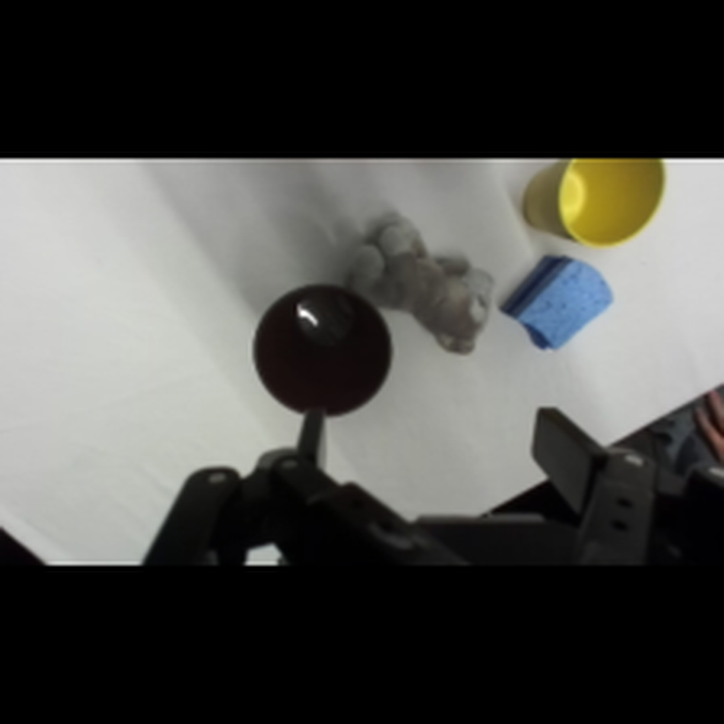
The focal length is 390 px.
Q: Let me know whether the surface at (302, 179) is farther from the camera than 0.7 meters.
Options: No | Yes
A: No
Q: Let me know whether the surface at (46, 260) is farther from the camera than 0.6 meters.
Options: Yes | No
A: No
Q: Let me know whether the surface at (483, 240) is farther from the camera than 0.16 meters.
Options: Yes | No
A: Yes
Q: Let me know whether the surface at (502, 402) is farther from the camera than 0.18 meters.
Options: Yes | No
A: Yes
